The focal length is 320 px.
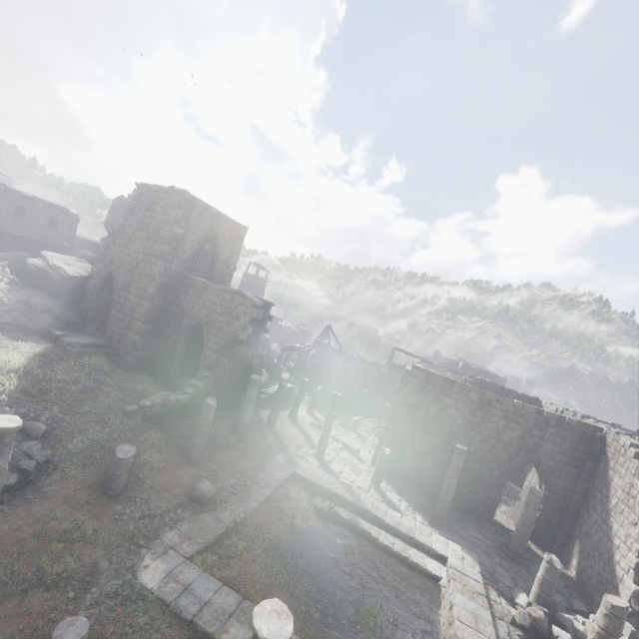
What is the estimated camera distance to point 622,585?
12.0 metres

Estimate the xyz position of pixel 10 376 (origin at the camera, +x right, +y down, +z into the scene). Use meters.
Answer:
(-11.61, 2.16, 12.01)

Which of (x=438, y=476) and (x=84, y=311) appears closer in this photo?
(x=438, y=476)

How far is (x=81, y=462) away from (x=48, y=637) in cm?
519

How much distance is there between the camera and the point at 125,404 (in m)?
14.1

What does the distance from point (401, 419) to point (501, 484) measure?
619 cm

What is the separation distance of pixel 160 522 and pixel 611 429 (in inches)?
830

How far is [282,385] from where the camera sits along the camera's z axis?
64.4 feet

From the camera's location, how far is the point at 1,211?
23.1m

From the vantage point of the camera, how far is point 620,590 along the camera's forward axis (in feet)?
39.5

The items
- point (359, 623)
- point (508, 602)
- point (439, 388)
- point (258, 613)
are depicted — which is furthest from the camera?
point (439, 388)

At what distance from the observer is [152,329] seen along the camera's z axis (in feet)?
61.4

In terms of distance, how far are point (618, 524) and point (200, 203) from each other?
25523mm

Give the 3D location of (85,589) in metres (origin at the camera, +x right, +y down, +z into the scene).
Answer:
(-5.50, 6.35, 7.51)

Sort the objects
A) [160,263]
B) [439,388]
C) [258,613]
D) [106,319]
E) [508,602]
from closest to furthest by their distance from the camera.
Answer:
1. [258,613]
2. [508,602]
3. [160,263]
4. [439,388]
5. [106,319]

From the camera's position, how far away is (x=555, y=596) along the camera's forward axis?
1241cm

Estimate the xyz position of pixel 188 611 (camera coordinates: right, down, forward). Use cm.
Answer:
(-319, 709, 776)

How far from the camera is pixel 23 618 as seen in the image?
652 centimetres

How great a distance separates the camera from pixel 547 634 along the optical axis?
10.5 metres

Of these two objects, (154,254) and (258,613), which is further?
(154,254)

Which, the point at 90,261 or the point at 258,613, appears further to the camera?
the point at 90,261

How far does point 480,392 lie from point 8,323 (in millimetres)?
26129

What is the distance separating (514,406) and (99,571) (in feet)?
63.3
